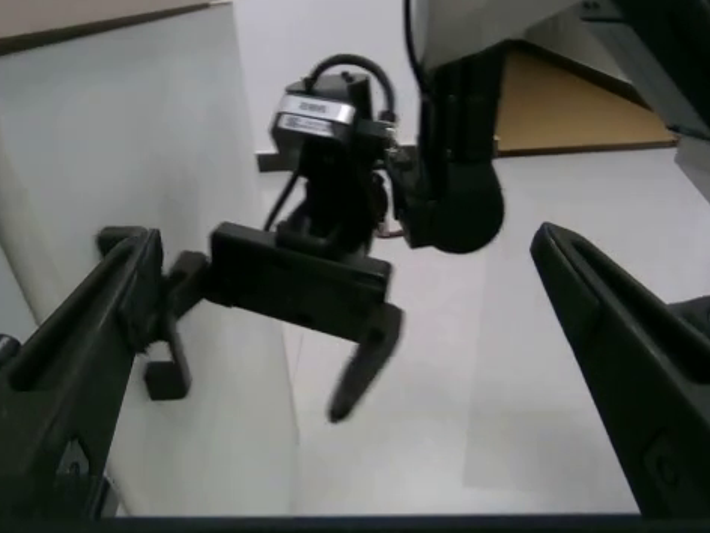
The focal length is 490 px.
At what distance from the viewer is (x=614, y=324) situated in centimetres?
10.0

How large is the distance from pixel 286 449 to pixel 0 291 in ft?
1.92

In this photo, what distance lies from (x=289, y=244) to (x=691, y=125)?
0.33m

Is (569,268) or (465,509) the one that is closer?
(569,268)

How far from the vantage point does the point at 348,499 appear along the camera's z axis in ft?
2.49

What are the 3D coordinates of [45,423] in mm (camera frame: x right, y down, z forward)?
(-46, 23, 69)

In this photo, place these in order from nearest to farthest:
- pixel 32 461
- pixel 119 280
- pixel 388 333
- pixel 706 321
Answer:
pixel 32 461
pixel 119 280
pixel 388 333
pixel 706 321

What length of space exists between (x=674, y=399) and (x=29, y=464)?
0.323 ft

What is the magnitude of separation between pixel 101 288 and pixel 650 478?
111 mm

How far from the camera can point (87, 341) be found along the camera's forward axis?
86 millimetres

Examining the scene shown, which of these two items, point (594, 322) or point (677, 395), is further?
point (594, 322)

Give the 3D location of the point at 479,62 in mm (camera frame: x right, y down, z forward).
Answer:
(78, -130, 322)

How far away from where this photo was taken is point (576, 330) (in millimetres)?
112

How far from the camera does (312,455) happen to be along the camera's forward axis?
812 millimetres

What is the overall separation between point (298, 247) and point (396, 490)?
626mm

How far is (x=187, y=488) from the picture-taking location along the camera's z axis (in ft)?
1.14

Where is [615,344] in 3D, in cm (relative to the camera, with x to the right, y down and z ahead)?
(5.0, 1.5, 9.9)

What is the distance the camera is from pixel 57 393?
0.07 metres

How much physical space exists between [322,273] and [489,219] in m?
0.15

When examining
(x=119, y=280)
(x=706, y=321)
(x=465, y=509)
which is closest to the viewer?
(x=119, y=280)

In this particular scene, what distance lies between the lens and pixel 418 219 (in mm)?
362

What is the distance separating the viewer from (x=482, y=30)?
0.31 meters

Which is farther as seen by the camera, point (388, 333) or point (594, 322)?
point (388, 333)
